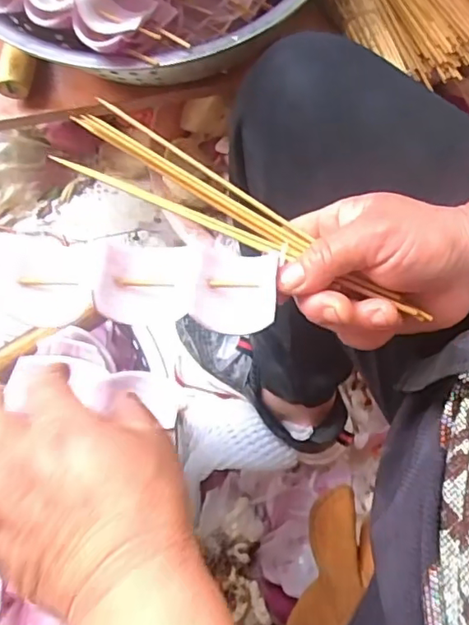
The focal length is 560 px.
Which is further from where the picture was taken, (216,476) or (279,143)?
(216,476)

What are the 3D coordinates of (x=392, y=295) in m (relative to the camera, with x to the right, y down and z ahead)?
(0.085, -0.010, 0.292)

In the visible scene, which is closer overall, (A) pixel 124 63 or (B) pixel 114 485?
(B) pixel 114 485

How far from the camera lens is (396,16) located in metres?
0.53

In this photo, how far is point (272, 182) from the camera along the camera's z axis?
34.8 cm

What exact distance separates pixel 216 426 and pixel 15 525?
0.40 m

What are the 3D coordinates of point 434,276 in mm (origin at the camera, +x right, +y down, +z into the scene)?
(103, -19, 275)

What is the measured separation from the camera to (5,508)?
0.28 meters

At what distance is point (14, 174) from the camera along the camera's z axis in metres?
0.81

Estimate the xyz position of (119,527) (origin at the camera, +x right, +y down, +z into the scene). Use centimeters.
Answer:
(-4.6, 8.7, 26.2)

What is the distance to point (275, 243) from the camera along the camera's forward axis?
0.31 m

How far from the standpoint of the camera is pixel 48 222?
2.734ft

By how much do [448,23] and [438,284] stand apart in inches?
16.18

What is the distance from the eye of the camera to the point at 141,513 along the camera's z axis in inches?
10.40

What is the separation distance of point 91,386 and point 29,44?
271 mm

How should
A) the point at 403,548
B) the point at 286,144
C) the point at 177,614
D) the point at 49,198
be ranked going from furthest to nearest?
the point at 49,198
the point at 286,144
the point at 403,548
the point at 177,614

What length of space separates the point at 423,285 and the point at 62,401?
189 mm

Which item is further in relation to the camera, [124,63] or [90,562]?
[124,63]

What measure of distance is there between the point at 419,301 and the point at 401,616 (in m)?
0.15

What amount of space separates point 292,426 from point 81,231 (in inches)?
16.33

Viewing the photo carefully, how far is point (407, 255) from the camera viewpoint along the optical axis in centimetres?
26.8

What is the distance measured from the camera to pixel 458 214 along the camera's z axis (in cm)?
28.8

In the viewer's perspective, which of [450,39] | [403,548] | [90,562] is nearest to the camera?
[90,562]
